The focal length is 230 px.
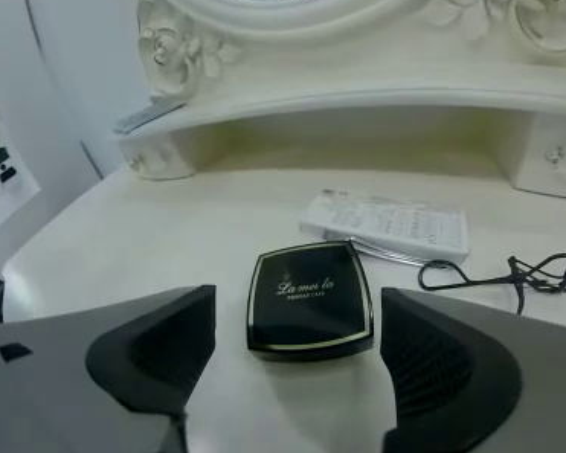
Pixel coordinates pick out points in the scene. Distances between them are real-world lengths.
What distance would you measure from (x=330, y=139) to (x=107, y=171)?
946 mm

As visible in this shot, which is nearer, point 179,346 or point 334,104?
point 179,346

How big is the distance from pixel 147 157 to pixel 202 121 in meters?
0.147

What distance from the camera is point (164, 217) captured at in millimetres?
263

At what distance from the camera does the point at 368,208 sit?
171 mm

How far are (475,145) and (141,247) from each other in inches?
15.31

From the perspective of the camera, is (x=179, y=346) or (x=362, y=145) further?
(x=362, y=145)

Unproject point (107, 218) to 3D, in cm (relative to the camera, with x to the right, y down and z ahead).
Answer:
(-25.7, -0.1, 30.1)

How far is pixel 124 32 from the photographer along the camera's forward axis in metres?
0.349

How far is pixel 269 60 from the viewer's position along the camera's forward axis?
252mm

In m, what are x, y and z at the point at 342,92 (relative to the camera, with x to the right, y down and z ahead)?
(0.046, -0.104, 0.156)

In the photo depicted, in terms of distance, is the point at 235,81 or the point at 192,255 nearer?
the point at 192,255

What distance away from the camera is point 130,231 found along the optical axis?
0.850 feet

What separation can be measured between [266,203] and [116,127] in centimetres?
30.7

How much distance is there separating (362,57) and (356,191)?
0.535ft

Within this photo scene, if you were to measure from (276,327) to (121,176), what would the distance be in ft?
1.574

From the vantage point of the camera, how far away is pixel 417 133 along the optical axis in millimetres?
236

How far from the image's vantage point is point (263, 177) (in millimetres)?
271

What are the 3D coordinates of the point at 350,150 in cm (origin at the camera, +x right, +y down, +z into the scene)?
(8.3, -9.3, 26.7)

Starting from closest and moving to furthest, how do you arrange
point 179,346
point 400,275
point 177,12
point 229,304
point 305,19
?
point 179,346
point 400,275
point 229,304
point 305,19
point 177,12

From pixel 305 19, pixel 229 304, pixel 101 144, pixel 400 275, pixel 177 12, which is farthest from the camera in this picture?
pixel 101 144

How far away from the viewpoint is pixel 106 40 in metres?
0.379

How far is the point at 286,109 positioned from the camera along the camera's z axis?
182mm
